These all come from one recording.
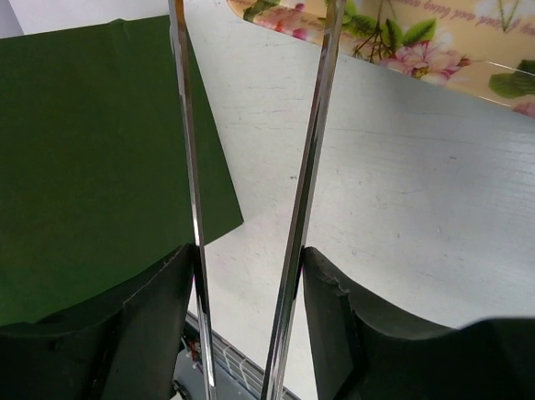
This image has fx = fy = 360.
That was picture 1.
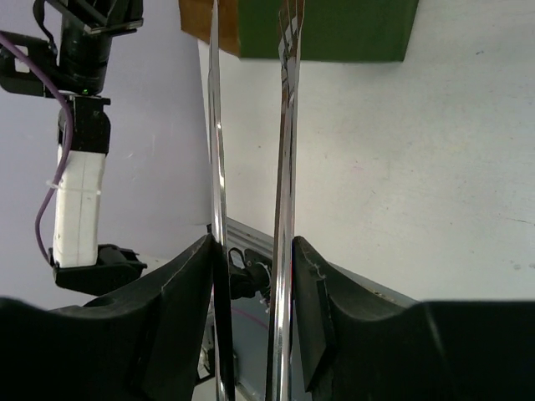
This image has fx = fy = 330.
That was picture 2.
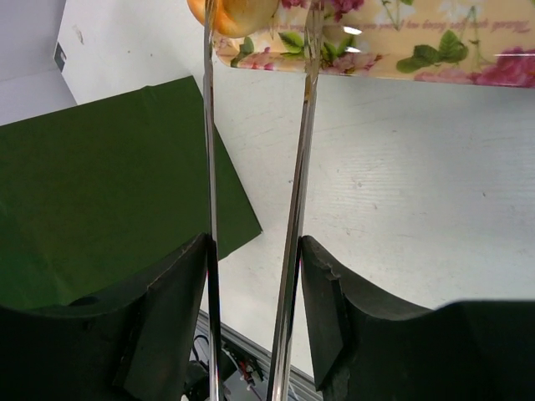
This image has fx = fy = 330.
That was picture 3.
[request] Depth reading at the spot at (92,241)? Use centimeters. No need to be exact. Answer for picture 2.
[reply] approx. 50 cm
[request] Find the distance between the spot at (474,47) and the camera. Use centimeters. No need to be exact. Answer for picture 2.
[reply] approx. 37 cm
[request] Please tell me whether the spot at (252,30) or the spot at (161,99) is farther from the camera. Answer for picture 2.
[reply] the spot at (161,99)
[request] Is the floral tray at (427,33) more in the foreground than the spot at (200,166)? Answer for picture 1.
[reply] yes
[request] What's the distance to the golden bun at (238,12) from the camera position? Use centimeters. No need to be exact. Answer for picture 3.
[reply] approx. 23 cm
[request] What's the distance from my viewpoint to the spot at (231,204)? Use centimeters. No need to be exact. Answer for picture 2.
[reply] approx. 90 cm
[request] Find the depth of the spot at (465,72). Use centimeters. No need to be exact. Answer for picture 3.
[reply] approx. 17 cm
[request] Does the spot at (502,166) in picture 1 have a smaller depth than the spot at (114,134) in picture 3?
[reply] yes
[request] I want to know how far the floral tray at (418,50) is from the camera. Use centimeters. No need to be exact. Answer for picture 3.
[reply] approx. 19 cm
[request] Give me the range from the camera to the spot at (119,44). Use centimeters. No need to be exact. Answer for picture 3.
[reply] approx. 48 cm
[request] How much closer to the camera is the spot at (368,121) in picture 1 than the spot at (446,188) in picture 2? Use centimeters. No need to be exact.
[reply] 20 cm
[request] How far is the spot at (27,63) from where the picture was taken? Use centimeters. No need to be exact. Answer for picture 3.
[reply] approx. 75 cm
